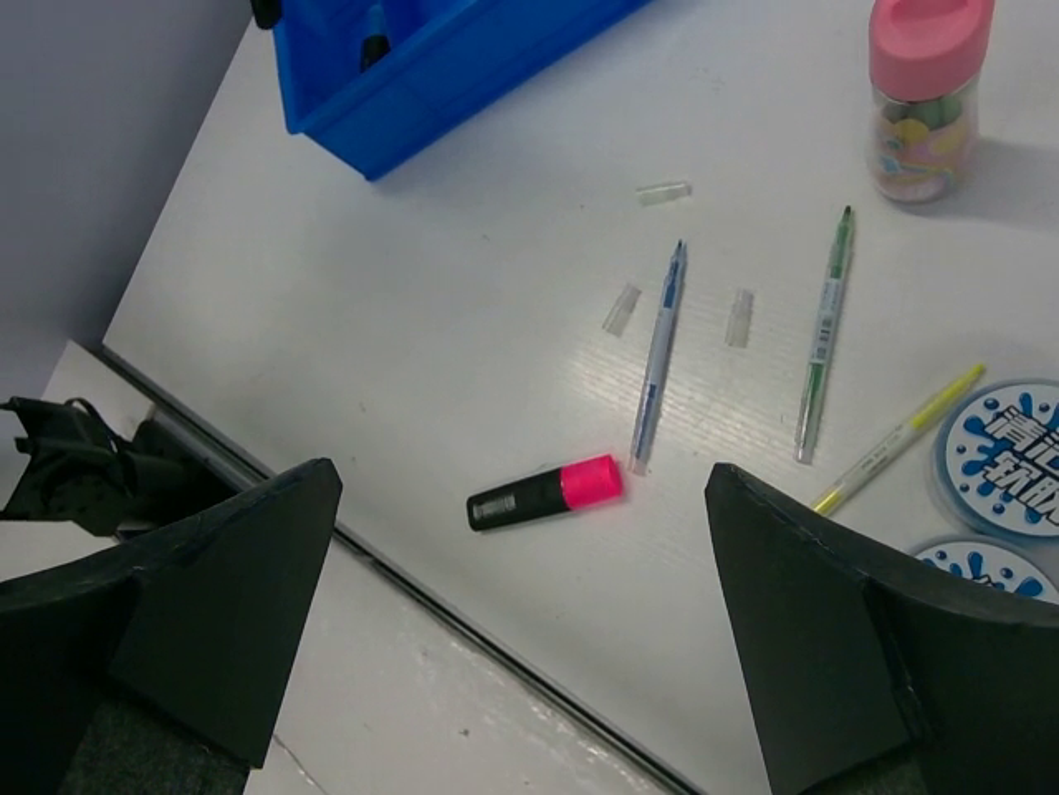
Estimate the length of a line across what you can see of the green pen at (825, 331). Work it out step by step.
Real size ≈ 14.5 cm
Edge pixels: (801, 461), (850, 205)
Size in the image = sqrt((850 - 801)^2 + (461 - 205)^2) = 261 px
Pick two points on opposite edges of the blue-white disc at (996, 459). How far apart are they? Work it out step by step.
Real size ≈ 5.8 cm
Edge pixels: (996, 385), (996, 534)
Size in the image = 534 - 385 = 149 px
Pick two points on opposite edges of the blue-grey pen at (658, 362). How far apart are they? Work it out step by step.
Real size ≈ 14.3 cm
Edge pixels: (637, 470), (683, 243)
Size in the image = sqrt((683 - 637)^2 + (470 - 243)^2) = 232 px
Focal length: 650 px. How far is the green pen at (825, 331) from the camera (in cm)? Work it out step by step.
Depth = focal length * real size / size in the image = 650 * 14.5 / 261 = 36.1 cm
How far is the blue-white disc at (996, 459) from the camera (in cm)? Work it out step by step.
Depth = focal length * real size / size in the image = 650 * 5.8 / 149 = 25.3 cm
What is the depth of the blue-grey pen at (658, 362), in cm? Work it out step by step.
Depth = focal length * real size / size in the image = 650 * 14.3 / 232 = 40.1 cm
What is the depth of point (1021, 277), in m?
0.316
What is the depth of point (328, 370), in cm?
52.5
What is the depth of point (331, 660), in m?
0.455
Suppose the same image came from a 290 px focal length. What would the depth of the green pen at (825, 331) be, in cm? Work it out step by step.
Depth = focal length * real size / size in the image = 290 * 14.5 / 261 = 16.1 cm
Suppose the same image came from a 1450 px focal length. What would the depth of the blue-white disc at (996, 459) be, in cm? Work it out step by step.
Depth = focal length * real size / size in the image = 1450 * 5.8 / 149 = 56.4 cm
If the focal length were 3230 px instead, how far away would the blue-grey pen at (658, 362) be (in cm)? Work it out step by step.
Depth = focal length * real size / size in the image = 3230 * 14.3 / 232 = 199.1 cm
